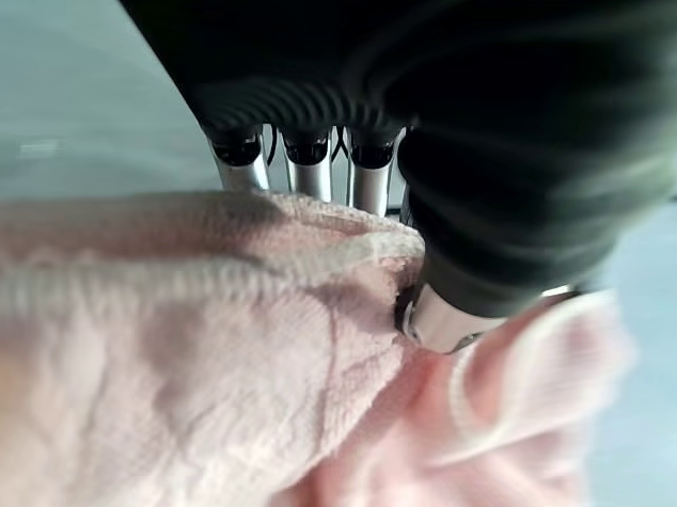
Is pixel (294, 235) nearer the camera than pixel (658, 54) is?
no
Say the depth of pixel (171, 272). Measure in inches. Just the number.
6.2
Range to pixel (47, 272) (inches)? Just the number.
5.9
